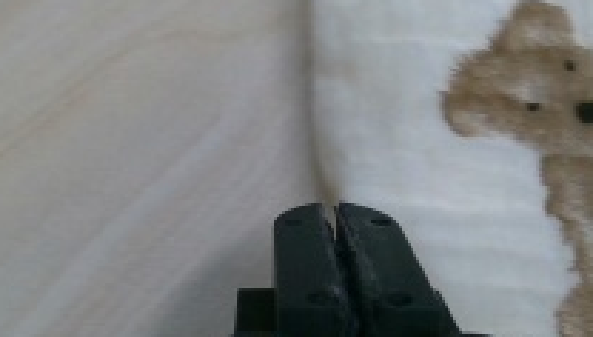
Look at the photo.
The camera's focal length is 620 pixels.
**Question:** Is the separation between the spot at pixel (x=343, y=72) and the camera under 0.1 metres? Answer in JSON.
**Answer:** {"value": false}

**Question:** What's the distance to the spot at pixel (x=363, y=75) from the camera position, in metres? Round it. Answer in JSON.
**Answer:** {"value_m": 0.14}

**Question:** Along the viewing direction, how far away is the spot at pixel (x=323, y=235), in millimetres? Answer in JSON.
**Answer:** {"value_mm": 92}

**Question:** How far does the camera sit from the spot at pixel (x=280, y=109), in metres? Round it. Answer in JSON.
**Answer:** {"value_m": 0.14}

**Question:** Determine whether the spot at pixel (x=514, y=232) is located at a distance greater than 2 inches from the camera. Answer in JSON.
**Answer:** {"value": true}

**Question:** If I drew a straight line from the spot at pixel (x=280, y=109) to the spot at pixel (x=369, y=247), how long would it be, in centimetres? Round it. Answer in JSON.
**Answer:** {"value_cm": 6}

